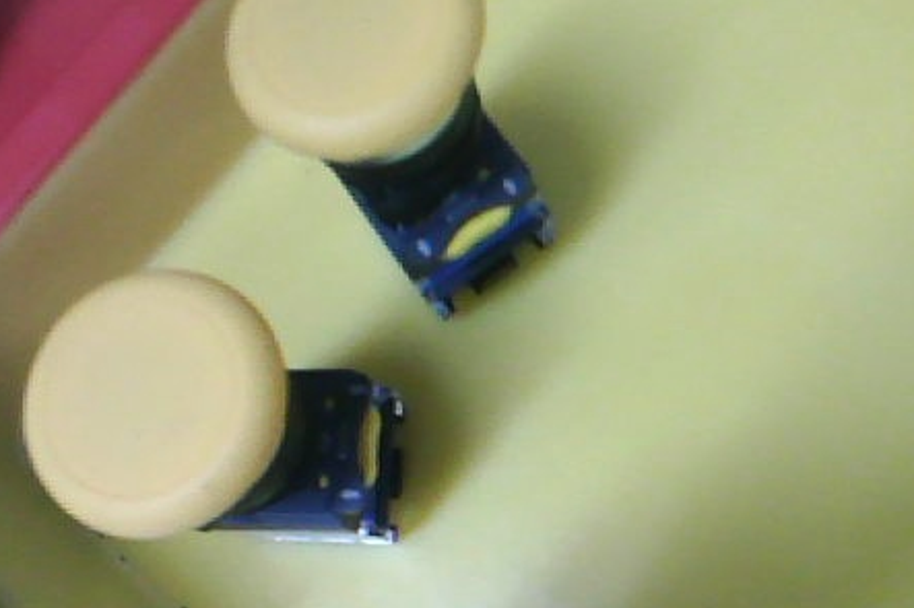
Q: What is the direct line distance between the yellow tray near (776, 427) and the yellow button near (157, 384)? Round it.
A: 12 cm
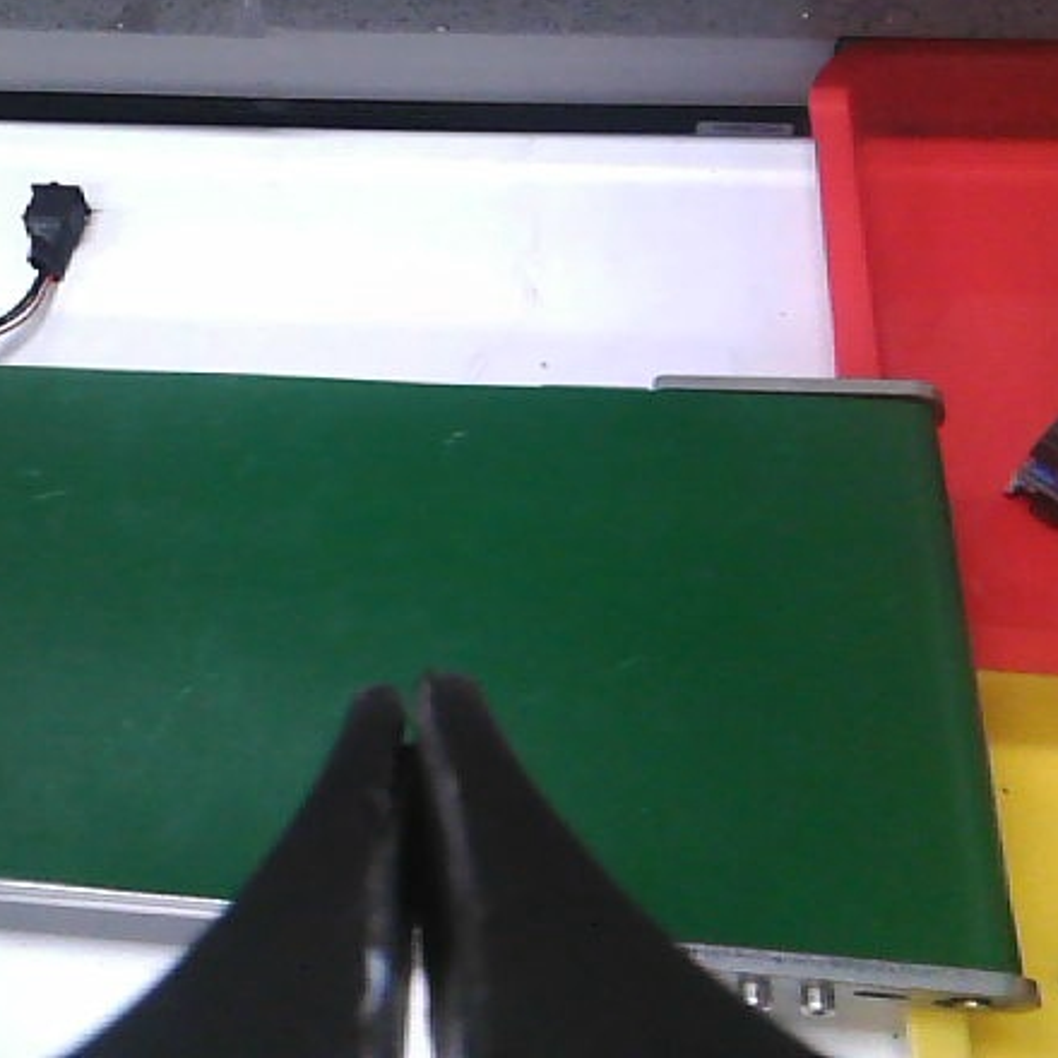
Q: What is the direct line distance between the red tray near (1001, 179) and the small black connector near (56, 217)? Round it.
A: 36 cm
